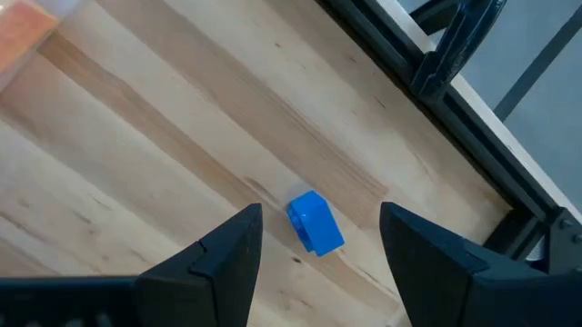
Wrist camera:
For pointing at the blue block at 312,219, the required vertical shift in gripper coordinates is down.
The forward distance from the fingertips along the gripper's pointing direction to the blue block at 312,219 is 6 cm.
